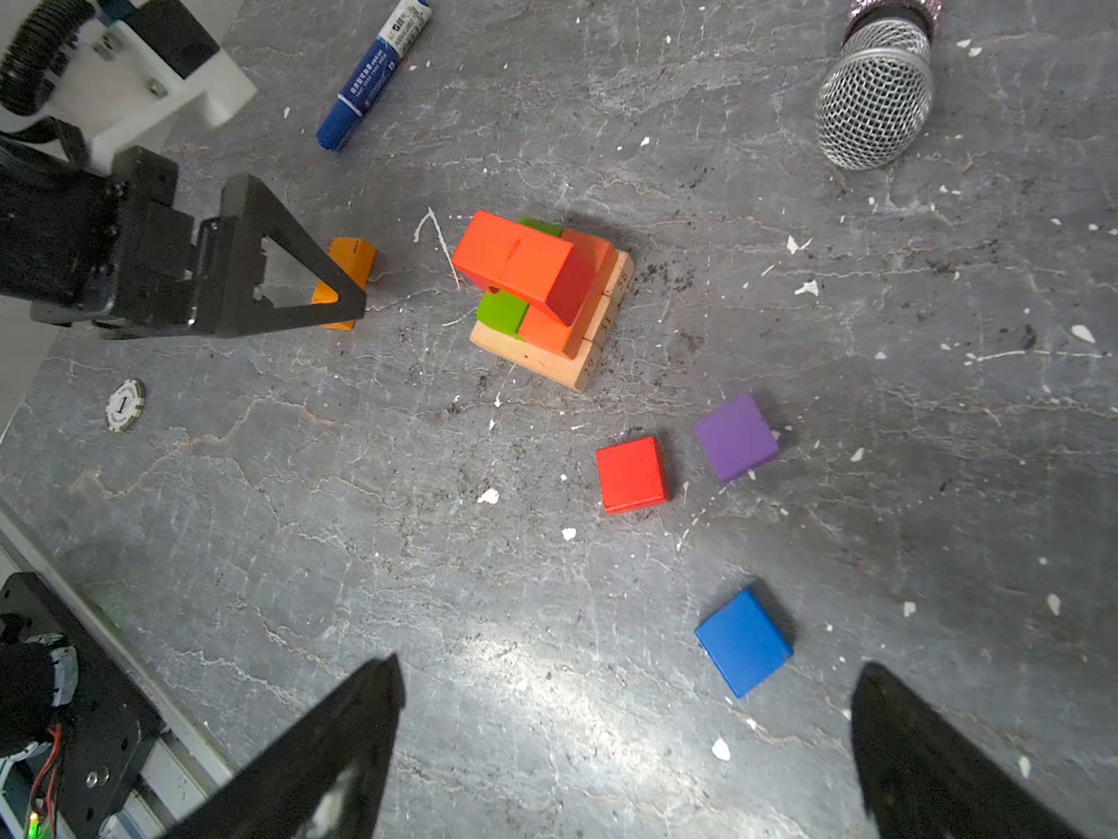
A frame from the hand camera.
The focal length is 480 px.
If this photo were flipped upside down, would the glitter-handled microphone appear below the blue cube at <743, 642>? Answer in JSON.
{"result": "yes"}
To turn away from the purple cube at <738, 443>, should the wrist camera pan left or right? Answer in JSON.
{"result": "left"}
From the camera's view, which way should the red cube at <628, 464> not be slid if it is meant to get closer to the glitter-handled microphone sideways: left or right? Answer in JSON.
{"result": "left"}
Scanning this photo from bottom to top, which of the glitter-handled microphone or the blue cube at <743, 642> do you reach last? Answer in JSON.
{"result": "the glitter-handled microphone"}
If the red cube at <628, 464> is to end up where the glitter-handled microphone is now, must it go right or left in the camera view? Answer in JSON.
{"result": "right"}
